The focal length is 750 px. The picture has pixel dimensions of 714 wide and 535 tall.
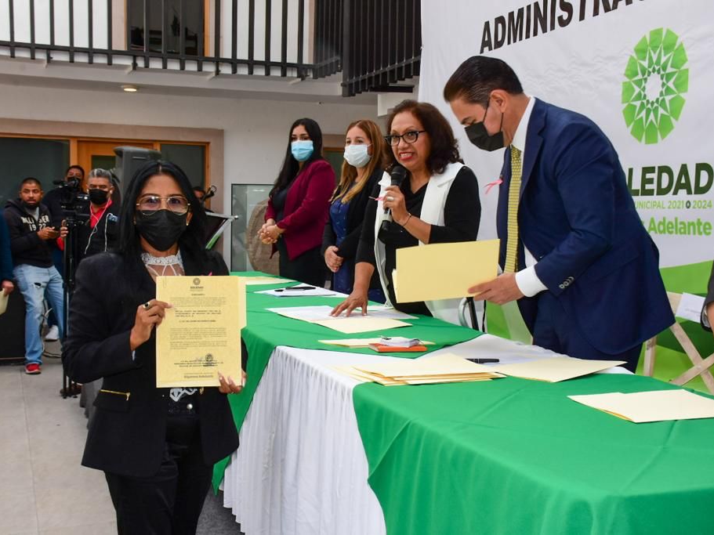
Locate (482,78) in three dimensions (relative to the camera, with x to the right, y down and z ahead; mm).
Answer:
(378, -569, 2270)

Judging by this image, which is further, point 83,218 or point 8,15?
point 8,15

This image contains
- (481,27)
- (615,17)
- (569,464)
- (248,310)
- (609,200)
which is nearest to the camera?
(569,464)

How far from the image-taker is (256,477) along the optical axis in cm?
249

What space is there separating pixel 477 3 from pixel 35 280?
427 centimetres

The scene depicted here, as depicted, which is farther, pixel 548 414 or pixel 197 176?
pixel 197 176

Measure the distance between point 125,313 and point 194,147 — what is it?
892cm

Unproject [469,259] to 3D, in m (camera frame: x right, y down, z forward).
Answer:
(0.30, -0.02, 2.04)

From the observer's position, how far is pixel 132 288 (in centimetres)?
182

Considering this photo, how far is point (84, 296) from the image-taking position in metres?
1.81

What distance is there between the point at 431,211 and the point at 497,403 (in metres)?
1.39

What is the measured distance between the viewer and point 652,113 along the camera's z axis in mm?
3579

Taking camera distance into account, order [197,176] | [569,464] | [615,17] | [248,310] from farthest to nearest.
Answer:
[197,176] > [615,17] > [248,310] > [569,464]

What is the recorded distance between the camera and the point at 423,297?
204 centimetres

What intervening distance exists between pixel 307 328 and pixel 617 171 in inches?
44.7

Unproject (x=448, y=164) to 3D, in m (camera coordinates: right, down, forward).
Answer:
(0.36, -0.40, 2.93)

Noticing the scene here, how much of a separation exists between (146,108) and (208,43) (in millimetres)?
1207

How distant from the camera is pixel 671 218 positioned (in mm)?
3477

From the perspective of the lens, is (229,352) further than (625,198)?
No

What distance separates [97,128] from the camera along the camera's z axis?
9.67 meters

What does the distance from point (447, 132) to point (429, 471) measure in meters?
1.79

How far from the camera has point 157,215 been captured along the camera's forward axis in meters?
1.83

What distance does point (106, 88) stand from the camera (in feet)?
31.1
